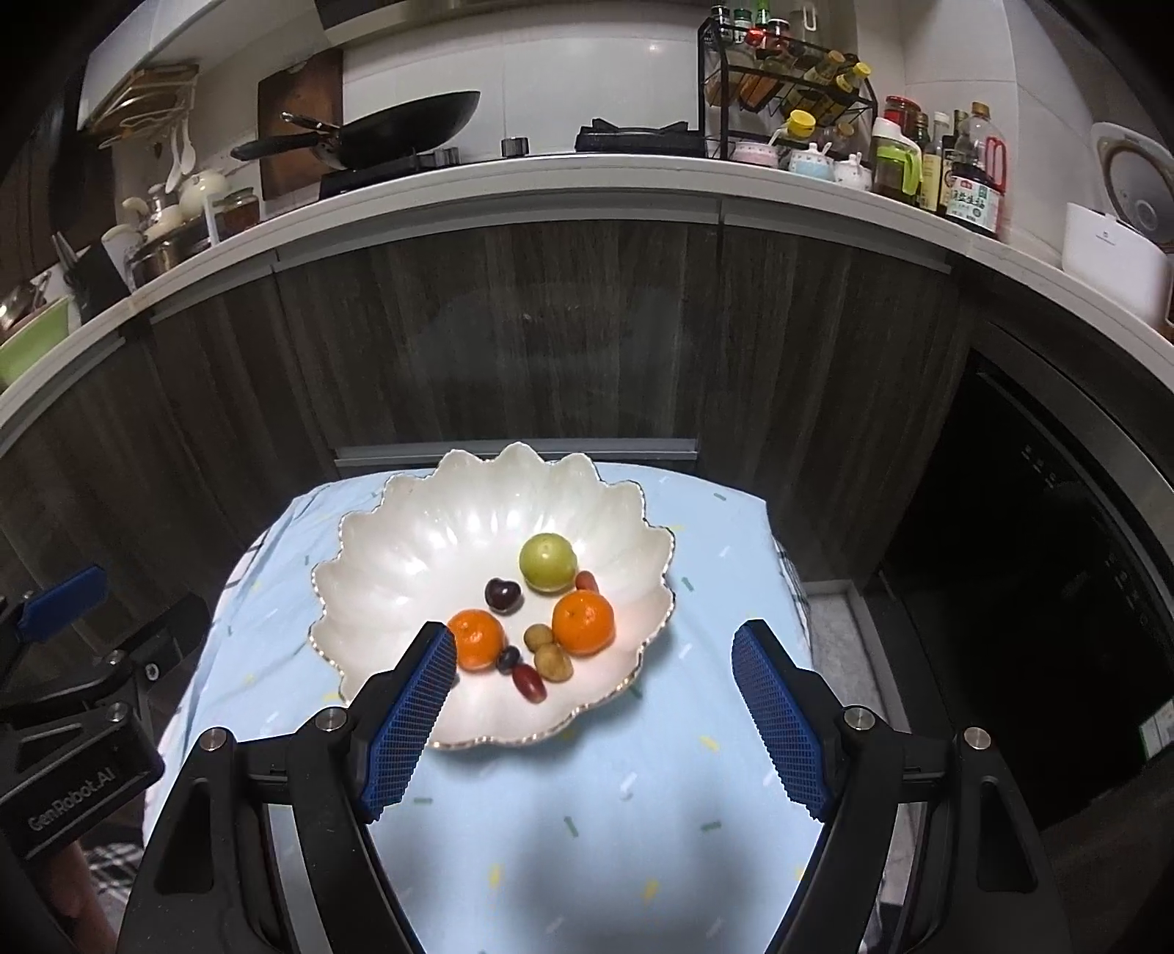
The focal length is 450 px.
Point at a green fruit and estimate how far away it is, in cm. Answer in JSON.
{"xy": [548, 564], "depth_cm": 35.7}
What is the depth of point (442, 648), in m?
0.10
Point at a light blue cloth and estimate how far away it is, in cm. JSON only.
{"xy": [650, 829], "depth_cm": 23.3}
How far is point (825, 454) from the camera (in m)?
0.65
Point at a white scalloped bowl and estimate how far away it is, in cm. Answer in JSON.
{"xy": [413, 561], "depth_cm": 39.4}
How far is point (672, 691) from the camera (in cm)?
30.9
